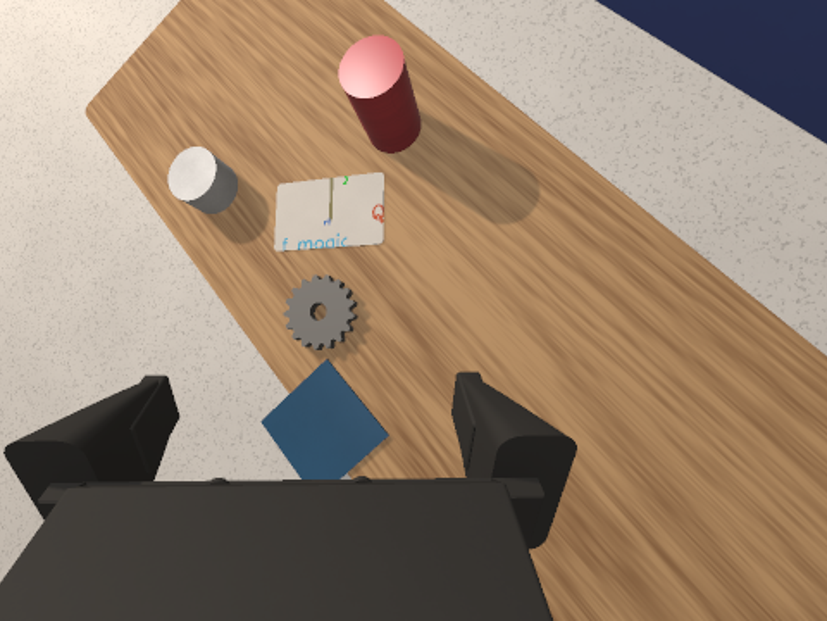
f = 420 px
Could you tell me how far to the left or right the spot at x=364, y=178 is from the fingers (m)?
0.019 right

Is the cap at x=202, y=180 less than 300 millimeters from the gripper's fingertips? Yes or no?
yes

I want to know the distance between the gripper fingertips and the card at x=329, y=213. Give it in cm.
19.3

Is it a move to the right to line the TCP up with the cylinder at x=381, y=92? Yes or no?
yes

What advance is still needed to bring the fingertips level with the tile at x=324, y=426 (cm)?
9.8

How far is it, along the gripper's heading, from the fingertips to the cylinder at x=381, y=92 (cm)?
15.8

